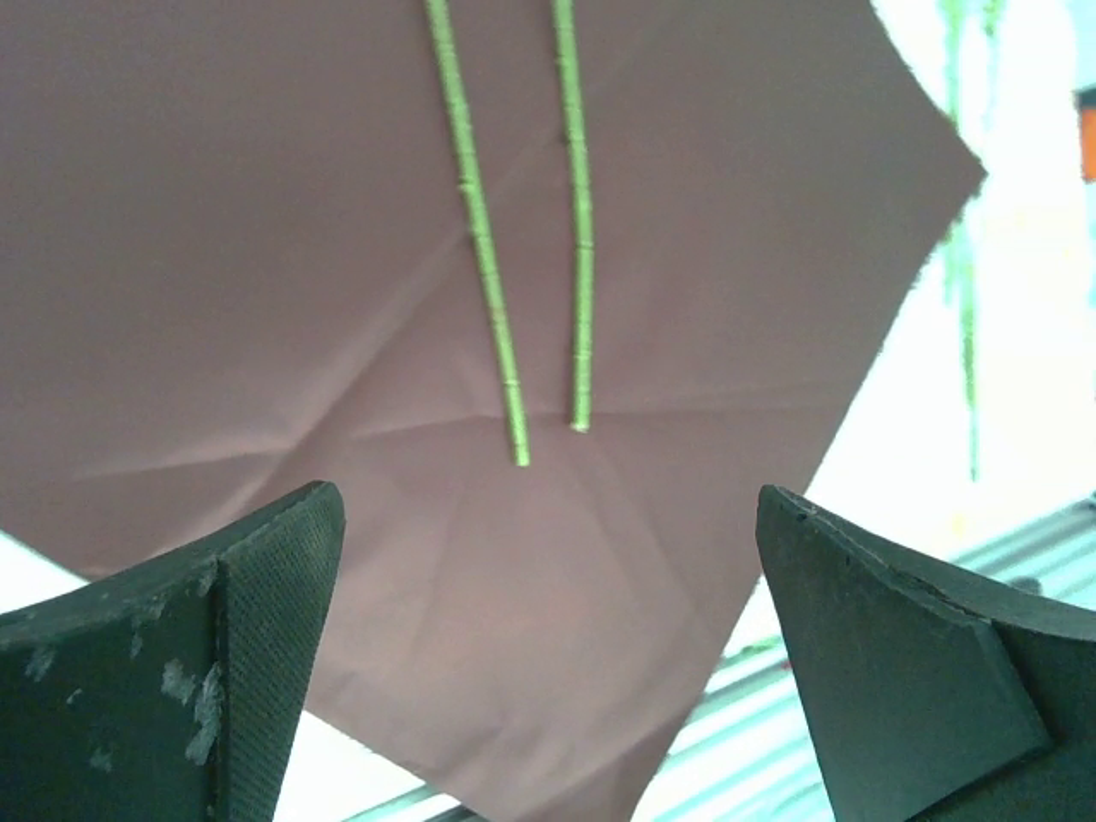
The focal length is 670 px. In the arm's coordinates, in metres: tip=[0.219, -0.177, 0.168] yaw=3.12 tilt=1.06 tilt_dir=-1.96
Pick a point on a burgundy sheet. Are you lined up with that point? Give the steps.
Burgundy sheet: at (223, 257)
Spot straight below the gripper: (353, 482)
Error right in the image ≈ -0.054 m
Error up in the image ≈ 0.087 m
Image right, in the arm's axes = (cos(yaw), sin(yaw)) = (cos(3.12), sin(3.12)) = (-1.000, 0.022)
Image up, in the arm's axes = (-sin(yaw), cos(yaw)) = (-0.022, -1.000)
Move = error right · image right + error up · image up = -0.054 · (-1.000, 0.022) + 0.087 · (-0.022, -1.000) = (0.052, -0.088) m
Target = tip + move = (0.219, -0.177) + (0.052, -0.088) = (0.271, -0.265) m
Distance to move = √(0.052² + (-0.088)²) = 0.102 m
Lined up (within 0.02 m)? 0.102 ≥ 0.02, so no
